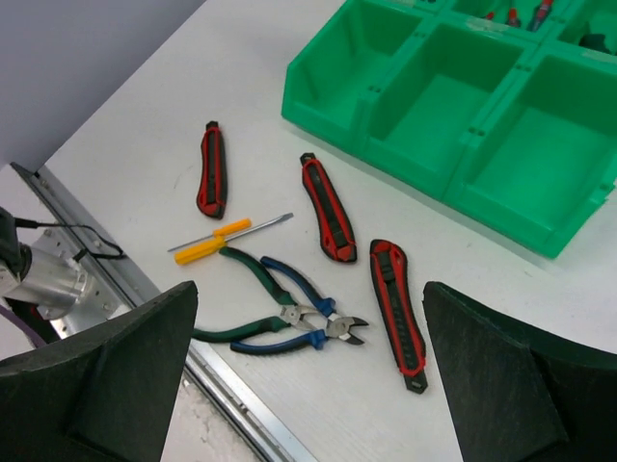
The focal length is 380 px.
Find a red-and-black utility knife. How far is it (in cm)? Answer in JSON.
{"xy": [388, 260], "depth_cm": 39.9}
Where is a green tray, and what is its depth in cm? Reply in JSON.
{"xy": [487, 115], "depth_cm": 36.6}
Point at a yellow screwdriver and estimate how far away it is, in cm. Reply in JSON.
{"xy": [204, 249], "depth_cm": 47.0}
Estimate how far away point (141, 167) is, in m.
0.571
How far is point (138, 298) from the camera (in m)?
0.483
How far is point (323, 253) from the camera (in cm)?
44.0
